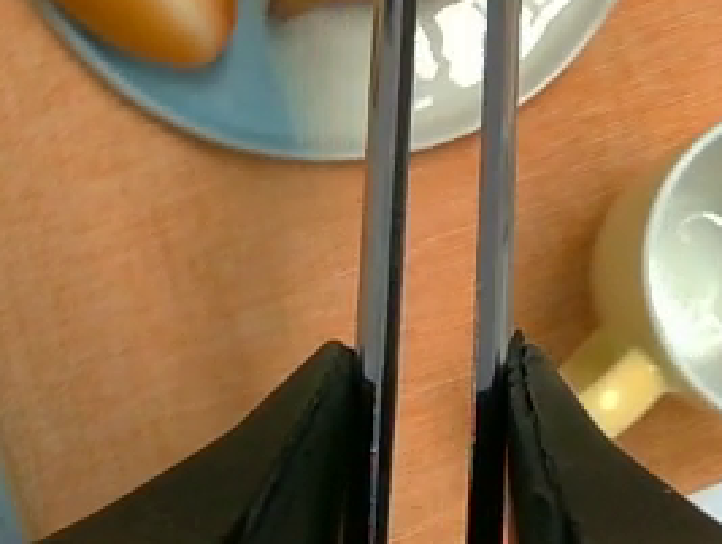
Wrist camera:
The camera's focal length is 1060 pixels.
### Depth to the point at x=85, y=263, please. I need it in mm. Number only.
339

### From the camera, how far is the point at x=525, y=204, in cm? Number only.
34.1

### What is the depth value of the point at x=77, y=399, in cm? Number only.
33.7

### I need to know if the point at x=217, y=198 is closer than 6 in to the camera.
No.

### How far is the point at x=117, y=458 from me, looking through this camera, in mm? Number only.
336

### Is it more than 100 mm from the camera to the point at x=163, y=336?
Yes.

